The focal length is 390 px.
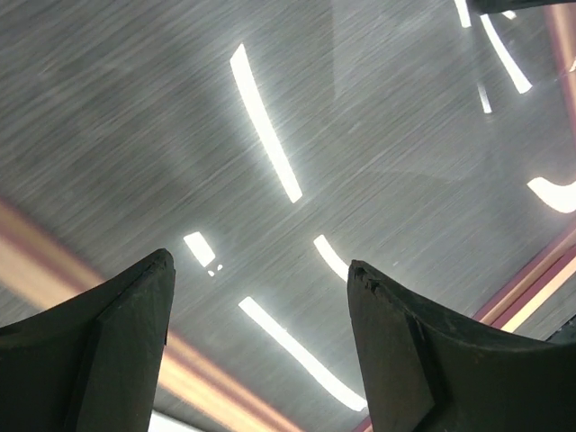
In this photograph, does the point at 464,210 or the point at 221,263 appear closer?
the point at 221,263

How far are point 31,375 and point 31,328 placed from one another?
19 millimetres

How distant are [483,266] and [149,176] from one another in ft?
0.855

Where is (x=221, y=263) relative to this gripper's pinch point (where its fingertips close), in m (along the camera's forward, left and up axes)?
(0.068, 0.027, -0.008)

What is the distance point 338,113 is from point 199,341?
0.154 metres

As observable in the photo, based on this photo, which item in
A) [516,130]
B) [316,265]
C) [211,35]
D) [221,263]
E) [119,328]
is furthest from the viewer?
[516,130]

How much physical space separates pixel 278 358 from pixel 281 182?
0.122 m

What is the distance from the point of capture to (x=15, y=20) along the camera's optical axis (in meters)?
0.145

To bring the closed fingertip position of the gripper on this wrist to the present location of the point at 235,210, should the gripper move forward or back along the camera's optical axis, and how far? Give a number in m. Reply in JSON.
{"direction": "forward", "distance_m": 0.061}

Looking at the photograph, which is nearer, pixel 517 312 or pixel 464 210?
pixel 464 210

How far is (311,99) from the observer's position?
20.6 cm

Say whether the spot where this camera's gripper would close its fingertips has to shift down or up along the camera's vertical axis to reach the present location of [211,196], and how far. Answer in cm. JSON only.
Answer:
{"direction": "up", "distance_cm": 2.9}

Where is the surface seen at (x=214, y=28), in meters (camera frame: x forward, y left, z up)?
(0.175, 0.033, 0.086)

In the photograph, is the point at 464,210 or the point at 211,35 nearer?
the point at 211,35

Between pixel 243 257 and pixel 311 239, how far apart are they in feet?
0.143

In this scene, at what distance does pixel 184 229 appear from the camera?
0.662ft

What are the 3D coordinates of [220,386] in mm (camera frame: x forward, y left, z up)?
(246, 44, -109)

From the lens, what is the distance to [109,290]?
101 millimetres

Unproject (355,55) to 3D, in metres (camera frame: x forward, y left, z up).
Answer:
(0.207, -0.035, 0.085)

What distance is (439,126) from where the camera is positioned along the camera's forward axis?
0.246 metres

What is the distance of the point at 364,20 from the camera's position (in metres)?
0.203

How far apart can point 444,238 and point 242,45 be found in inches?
7.55

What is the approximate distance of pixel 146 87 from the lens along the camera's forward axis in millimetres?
172

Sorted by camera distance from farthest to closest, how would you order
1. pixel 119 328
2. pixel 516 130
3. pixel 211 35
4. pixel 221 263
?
pixel 516 130, pixel 221 263, pixel 211 35, pixel 119 328

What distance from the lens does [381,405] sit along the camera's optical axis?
0.103 metres

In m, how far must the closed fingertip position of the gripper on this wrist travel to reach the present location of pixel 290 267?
0.090

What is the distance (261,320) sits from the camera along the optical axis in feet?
0.795
